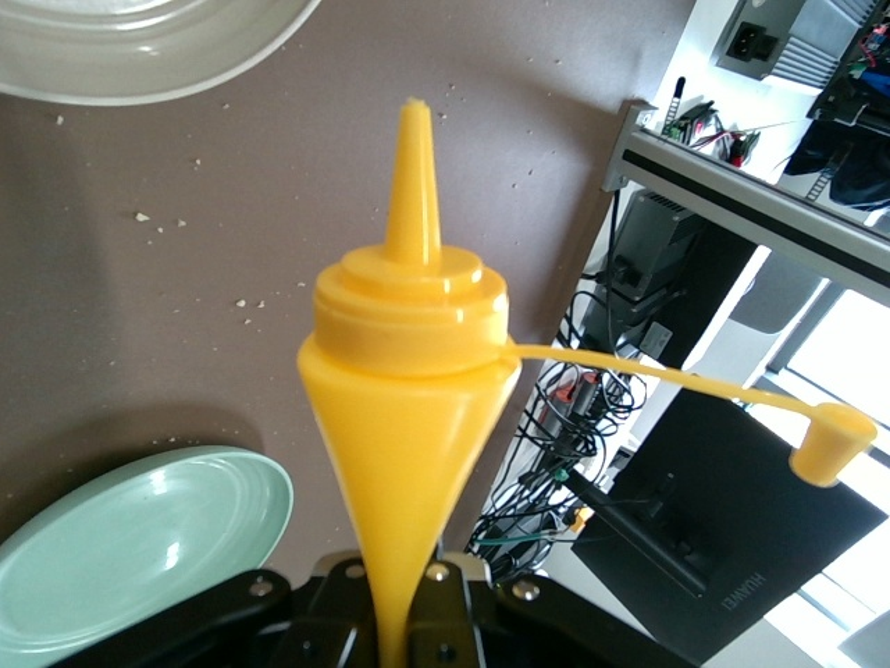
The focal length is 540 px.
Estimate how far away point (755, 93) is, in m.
0.692
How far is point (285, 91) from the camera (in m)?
0.250
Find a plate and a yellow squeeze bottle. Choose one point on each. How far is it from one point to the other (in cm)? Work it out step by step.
Plate: pixel (168, 525), depth: about 35.1 cm
Yellow squeeze bottle: pixel (406, 369), depth: about 9.1 cm
Difference across the image: about 21.3 cm
Depth difference = 35.1 - 9.1 = 26.0 cm
Total distance = sqrt(difference across the image^2 + depth difference^2) = sqrt(21.3^2 + 26.0^2) = 33.6 cm
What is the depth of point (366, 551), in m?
0.108
